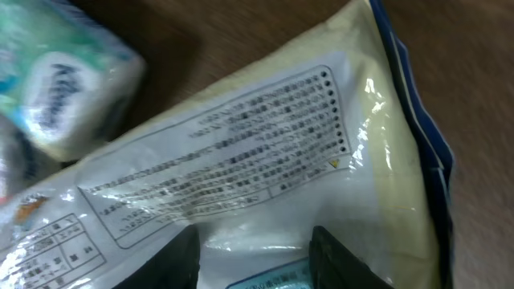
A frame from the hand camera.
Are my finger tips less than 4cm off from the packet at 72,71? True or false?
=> False.
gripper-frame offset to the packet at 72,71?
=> 6.7cm left, then 5.6cm up, then 2.6cm forward.
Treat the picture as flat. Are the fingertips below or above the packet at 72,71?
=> Below.
